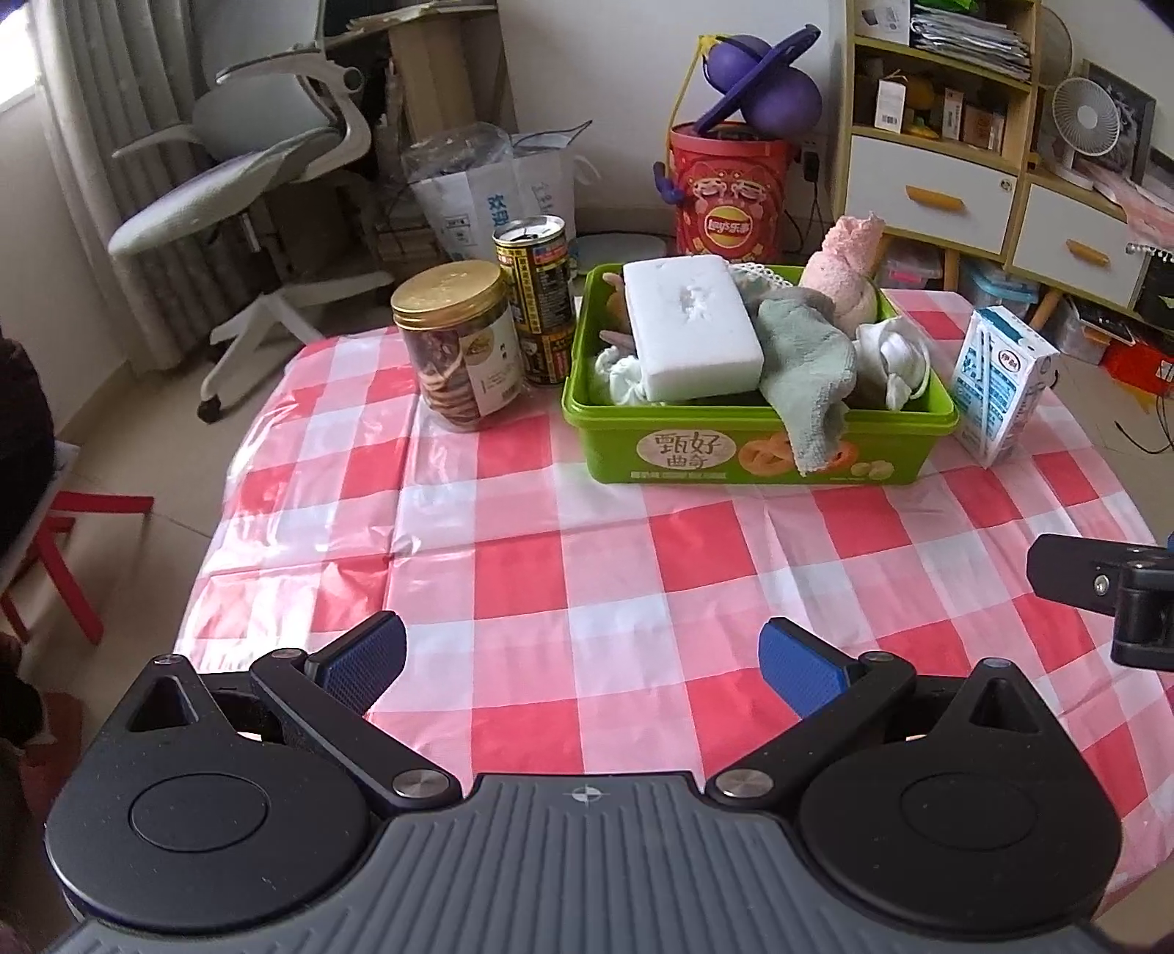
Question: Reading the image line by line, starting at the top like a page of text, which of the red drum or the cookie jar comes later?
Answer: The cookie jar.

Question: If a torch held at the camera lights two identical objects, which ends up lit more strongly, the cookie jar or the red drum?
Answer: The cookie jar.

